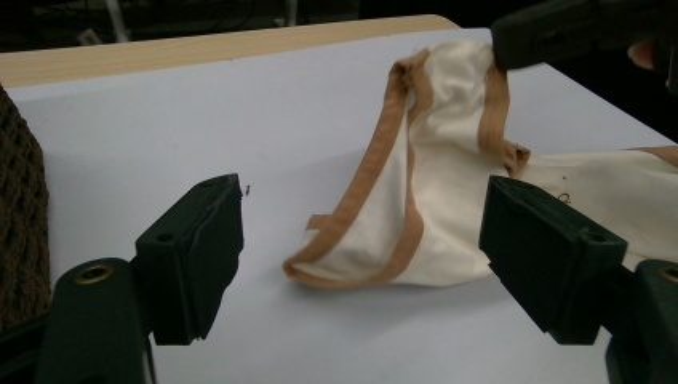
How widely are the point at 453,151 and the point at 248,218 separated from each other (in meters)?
0.13

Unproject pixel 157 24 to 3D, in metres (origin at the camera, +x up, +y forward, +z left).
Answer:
(0.767, 1.580, 0.827)

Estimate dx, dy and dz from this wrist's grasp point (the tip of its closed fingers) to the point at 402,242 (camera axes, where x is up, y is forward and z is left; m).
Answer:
(-0.019, 0.064, -0.022)

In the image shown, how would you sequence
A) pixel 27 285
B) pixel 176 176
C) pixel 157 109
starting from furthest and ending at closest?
pixel 157 109 > pixel 176 176 > pixel 27 285

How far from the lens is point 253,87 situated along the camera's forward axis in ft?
1.06

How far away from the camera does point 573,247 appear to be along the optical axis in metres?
0.07

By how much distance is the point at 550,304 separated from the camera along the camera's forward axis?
0.240ft

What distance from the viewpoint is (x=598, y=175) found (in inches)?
10.46

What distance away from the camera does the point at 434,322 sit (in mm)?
197

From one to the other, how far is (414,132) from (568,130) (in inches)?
10.70

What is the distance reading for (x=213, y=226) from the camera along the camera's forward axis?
0.08m

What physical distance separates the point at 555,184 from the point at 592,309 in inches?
9.21

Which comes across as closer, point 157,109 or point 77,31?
point 157,109

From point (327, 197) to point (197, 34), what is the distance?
1656mm

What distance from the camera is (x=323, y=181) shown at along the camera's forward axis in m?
0.26

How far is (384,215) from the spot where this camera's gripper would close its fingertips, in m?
0.07

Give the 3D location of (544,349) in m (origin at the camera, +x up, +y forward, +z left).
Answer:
(-0.090, 0.196, -0.118)

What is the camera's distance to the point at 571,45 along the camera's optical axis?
0.504ft

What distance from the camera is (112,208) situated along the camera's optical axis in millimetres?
214

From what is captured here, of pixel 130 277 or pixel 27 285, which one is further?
pixel 27 285

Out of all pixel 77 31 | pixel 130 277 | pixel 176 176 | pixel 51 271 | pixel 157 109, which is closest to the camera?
pixel 130 277

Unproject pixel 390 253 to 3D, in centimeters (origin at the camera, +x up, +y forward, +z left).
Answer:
(-3.2, 18.0, -2.8)

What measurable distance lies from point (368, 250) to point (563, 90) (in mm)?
391

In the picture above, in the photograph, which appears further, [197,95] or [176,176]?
[197,95]

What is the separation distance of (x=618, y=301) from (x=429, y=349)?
5.38 inches

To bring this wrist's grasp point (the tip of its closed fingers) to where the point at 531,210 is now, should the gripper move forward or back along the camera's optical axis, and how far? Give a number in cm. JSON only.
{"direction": "back", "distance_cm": 3.4}

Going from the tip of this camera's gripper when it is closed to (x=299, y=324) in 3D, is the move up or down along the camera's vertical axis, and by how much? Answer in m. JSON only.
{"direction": "down", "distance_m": 0.064}
